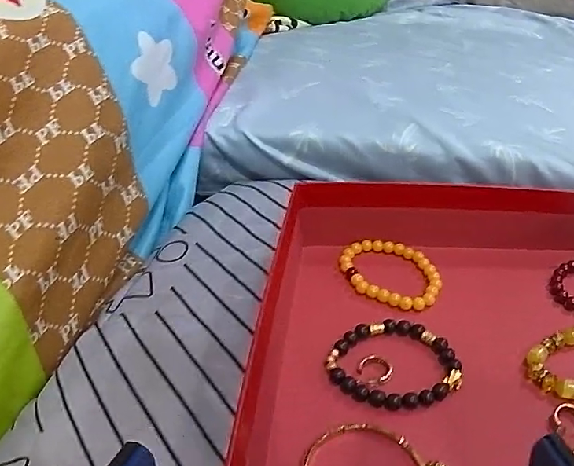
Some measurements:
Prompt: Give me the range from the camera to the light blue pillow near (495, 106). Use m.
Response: 0.451 metres.

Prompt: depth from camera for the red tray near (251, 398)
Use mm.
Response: 182 millimetres from the camera.

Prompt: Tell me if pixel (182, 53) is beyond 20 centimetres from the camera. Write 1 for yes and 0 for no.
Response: 1

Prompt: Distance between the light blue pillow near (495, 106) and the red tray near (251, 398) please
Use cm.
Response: I get 40.2 centimetres.

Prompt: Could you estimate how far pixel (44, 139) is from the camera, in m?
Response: About 0.278 metres.

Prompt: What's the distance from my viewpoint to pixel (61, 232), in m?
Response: Estimated at 0.269 metres.

